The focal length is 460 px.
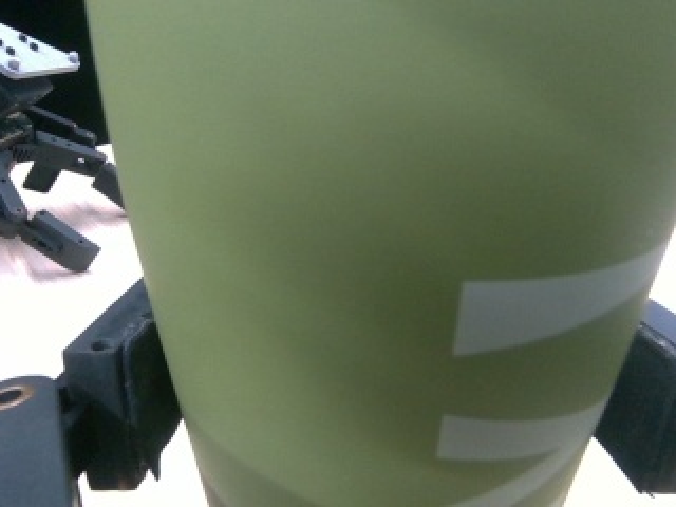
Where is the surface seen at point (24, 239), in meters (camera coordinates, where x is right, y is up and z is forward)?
(-0.185, 0.008, 0.265)

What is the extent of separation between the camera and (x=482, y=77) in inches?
1.35

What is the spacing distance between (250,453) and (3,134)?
0.31 m

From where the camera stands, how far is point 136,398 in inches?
2.66

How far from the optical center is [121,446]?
6.7cm

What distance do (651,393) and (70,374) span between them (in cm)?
8.5

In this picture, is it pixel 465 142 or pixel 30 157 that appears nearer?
pixel 465 142

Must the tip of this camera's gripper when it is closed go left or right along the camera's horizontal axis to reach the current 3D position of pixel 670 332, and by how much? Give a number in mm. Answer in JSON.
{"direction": "right", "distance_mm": 44}

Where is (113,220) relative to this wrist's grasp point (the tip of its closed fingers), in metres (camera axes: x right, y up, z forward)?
(-0.181, 0.032, 0.239)

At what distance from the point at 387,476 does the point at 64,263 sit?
10.97 inches

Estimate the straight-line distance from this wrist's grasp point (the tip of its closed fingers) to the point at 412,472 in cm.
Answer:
6.1

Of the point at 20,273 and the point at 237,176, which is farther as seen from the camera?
the point at 20,273

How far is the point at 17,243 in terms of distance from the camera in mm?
316

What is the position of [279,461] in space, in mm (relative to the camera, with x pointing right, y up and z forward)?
(-7, -27, 58)

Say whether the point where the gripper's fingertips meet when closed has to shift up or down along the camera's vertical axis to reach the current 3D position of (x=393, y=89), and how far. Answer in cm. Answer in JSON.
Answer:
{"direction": "up", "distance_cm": 1.9}

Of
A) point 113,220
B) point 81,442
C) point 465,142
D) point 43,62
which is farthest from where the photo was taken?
point 113,220

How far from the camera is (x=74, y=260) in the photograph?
0.27 m

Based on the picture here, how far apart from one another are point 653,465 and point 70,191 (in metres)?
0.44

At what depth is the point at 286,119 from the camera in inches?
1.46

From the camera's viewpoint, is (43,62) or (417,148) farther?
(43,62)

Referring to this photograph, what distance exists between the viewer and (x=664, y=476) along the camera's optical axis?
0.229ft

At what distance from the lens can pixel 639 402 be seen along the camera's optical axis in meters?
0.07

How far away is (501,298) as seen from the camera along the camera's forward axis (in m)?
0.04

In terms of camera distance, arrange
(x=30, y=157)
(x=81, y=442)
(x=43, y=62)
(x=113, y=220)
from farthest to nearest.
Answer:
(x=113, y=220) > (x=30, y=157) > (x=43, y=62) > (x=81, y=442)

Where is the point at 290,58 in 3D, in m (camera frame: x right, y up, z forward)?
(-0.004, 0.015, 0.035)
